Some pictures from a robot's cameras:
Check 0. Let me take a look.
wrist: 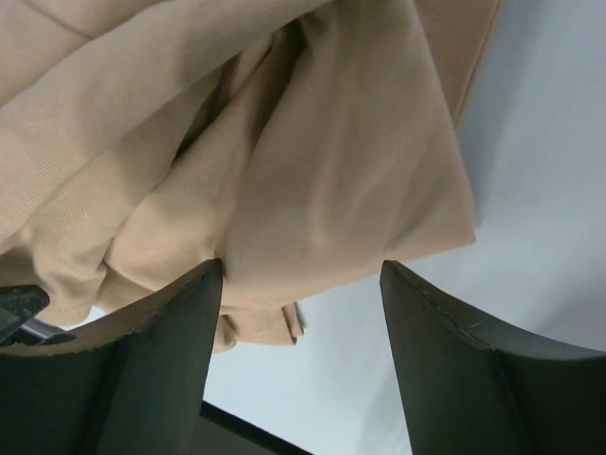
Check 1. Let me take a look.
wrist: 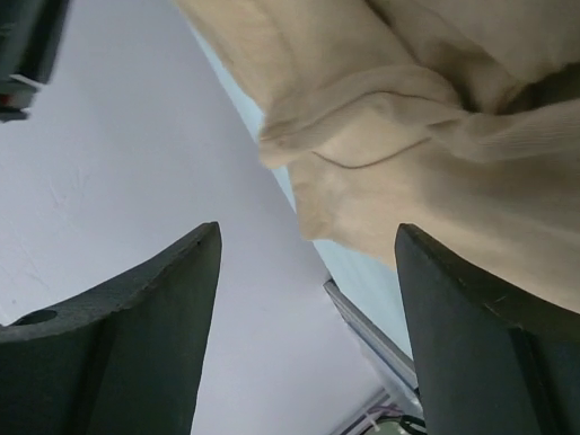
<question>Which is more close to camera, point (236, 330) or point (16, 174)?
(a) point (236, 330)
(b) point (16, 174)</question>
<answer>(b) point (16, 174)</answer>
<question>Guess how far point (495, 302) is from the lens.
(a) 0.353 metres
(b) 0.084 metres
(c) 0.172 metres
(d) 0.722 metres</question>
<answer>(b) 0.084 metres</answer>
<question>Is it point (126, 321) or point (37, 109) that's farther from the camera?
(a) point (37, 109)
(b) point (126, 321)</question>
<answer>(a) point (37, 109)</answer>
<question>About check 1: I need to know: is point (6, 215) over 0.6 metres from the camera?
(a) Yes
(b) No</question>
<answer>(b) No</answer>
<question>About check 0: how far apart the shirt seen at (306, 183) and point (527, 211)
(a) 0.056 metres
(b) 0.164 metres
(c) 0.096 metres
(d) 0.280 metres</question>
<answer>(c) 0.096 metres</answer>
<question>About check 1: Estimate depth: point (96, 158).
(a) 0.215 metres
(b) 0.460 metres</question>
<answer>(b) 0.460 metres</answer>
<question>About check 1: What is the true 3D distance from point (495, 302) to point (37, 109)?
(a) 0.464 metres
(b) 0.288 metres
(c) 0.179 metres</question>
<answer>(a) 0.464 metres</answer>
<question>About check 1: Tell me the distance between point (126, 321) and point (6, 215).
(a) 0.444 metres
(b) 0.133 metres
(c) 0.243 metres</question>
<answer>(a) 0.444 metres</answer>
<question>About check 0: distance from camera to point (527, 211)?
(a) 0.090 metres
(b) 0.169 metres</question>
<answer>(b) 0.169 metres</answer>
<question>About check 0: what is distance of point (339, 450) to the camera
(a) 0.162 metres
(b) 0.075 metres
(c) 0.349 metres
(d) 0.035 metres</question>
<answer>(c) 0.349 metres</answer>
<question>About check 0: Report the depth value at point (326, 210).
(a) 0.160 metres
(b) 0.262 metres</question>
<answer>(a) 0.160 metres</answer>
